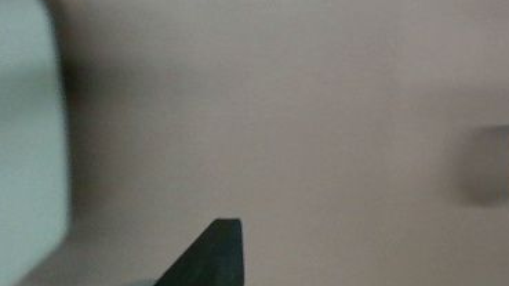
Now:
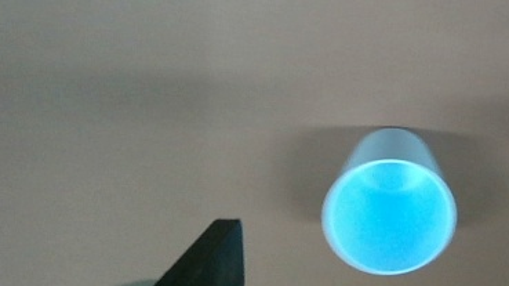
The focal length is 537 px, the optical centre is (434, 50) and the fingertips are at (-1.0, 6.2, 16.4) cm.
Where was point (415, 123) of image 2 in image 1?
out of view
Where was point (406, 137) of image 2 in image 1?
out of view
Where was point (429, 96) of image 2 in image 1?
out of view
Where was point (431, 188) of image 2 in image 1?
out of view
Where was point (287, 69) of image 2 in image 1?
[463, 78]
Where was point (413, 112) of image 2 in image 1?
out of view
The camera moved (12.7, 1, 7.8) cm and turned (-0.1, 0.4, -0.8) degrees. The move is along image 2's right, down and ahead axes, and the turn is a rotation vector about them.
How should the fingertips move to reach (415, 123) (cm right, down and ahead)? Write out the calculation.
Same point in image 1: out of view, so can't triangulate
Depth ≈ 39.7 cm
Right of the camera = (x − centre x) × depth / focal length = (415 − 434) × 39.7 / 537 = -1.4 cm
Down from the camera = (y − centre y) × depth / focal length = (123 − 50) × 39.7 / 537 = 5.4 cm
From the fingertips = (right, down, depth) − fingertips = (-1.4, 5.4, 39.7) − (-1.0, 6.2, 16.4) = (-0.4, -0.8, 23.3) cm
Is that point where the fingertips would close? no
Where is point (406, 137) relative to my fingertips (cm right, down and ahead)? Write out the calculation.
Same point in image 1: out of view, so can't triangulate
Depth ≈ 37.7 cm
Right of the camera = (x − centre x) × depth / focal length = (406 − 434) × 37.7 / 537 = -2.0 cm
Down from the camera = (y − centre y) × depth / focal length = (137 − 50) × 37.7 / 537 = 6.1 cm
From the fingertips = (right, down, depth) − fingertips = (-2.0, 6.1, 37.7) − (-1.0, 6.2, 16.4) = (-1.0, -0.1, 21.3) cm
Is that point where the fingertips would close? no
